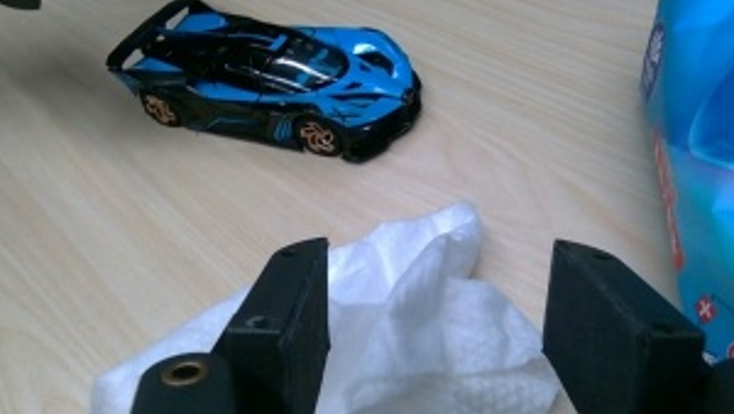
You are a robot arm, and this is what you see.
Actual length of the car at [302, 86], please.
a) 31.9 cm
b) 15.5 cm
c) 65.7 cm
b)

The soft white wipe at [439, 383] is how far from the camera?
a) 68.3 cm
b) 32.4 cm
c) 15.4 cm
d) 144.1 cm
c)

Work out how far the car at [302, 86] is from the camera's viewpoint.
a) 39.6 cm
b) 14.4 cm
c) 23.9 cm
c)

